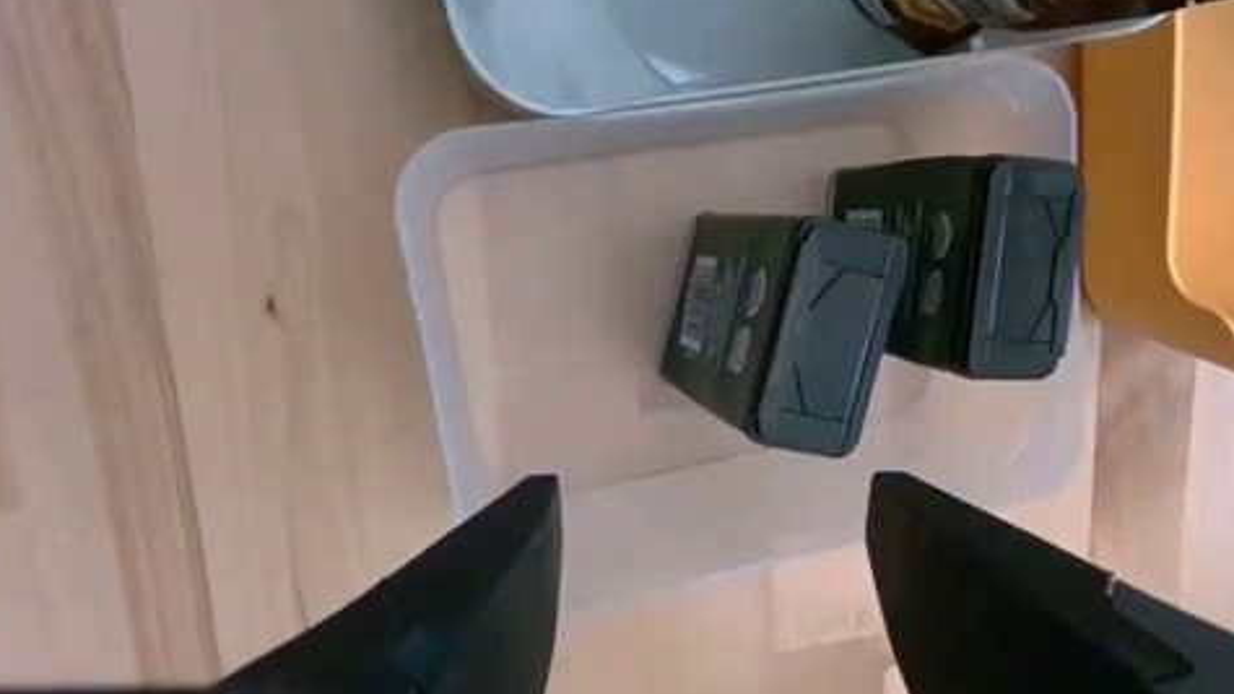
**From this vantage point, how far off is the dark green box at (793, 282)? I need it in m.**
~0.20 m

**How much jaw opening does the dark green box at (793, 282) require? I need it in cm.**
~5 cm

